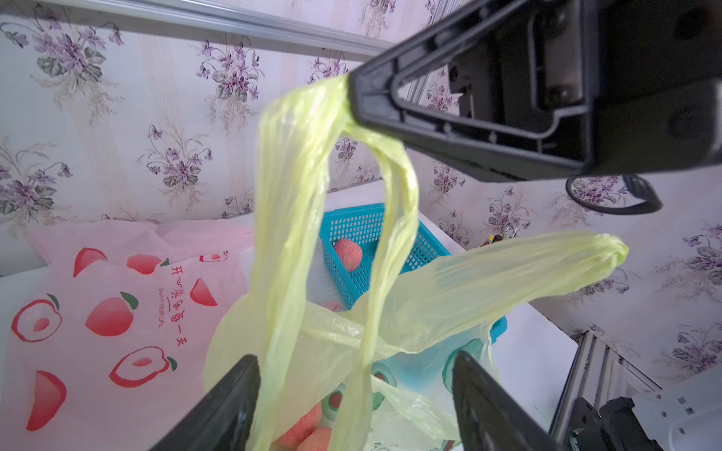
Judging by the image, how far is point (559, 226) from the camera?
2.147 ft

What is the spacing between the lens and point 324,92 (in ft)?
0.259

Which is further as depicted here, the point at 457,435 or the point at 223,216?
the point at 223,216

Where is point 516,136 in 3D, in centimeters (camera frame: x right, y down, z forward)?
(5.7, -2.9, 9.1)

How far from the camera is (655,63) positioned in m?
0.075

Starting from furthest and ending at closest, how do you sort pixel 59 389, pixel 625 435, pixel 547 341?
pixel 547 341 > pixel 625 435 > pixel 59 389

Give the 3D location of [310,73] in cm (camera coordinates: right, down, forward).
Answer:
(-10.9, -32.3, 58.6)

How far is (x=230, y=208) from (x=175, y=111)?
241 millimetres

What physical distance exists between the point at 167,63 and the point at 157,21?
51 mm

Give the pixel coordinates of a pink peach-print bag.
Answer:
[117,312]

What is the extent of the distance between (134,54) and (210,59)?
0.106m

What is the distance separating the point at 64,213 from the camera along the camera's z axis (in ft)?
1.361

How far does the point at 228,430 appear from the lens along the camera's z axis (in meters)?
0.075

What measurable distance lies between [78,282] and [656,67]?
0.586m

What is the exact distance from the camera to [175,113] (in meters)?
0.448

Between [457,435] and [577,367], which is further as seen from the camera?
[577,367]

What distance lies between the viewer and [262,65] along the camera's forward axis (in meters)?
0.510

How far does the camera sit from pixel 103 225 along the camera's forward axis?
445mm
